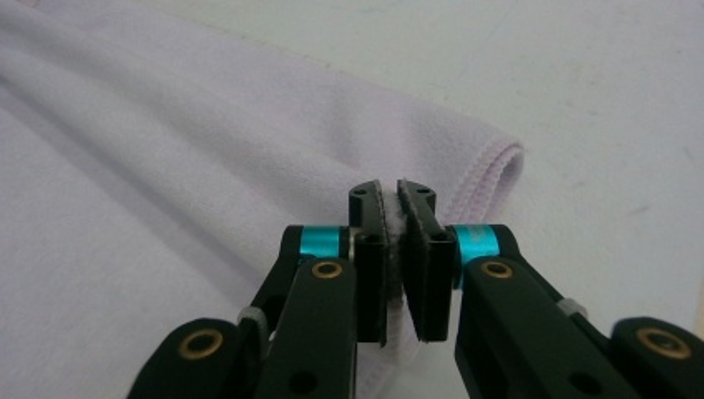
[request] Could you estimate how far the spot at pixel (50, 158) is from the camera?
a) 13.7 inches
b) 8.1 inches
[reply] b)
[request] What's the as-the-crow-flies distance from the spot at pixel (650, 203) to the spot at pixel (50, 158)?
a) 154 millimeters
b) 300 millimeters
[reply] b)
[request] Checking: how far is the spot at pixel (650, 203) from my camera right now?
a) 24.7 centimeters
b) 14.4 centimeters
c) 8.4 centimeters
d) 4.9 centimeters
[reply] b)
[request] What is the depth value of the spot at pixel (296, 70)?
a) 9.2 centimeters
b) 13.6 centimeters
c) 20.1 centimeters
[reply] c)
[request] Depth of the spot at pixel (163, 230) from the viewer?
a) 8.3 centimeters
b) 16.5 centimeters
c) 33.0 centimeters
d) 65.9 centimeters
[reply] b)
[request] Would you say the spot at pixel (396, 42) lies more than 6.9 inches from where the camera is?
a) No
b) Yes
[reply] b)
